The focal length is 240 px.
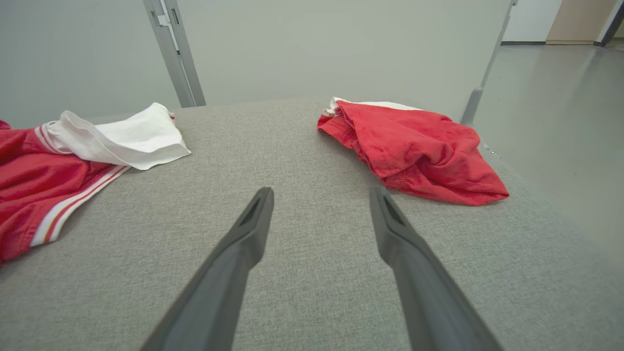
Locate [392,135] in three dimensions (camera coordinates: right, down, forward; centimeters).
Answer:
(7.7, -3.8, 22.6)

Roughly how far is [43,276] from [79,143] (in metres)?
0.130

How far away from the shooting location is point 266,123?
1.174 feet

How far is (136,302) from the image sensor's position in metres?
0.164

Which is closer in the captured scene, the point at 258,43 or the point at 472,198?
the point at 472,198

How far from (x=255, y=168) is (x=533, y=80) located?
3.143m

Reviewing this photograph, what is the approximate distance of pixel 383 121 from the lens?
0.258 m

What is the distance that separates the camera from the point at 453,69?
80.5 centimetres

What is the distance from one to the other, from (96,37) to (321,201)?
2.511 feet

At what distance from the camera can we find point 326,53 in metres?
0.715

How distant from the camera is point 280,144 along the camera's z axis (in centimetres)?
30.7

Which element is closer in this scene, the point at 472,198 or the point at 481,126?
the point at 472,198

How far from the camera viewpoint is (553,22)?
2908mm

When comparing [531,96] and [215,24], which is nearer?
[215,24]

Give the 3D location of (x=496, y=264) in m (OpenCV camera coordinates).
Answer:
(0.148, 0.070, 0.186)

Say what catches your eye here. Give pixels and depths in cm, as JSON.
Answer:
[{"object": "garment", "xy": [44, 180], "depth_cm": 20.8}]

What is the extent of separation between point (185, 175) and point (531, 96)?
278.4 cm

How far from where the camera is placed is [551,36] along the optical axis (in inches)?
118.21
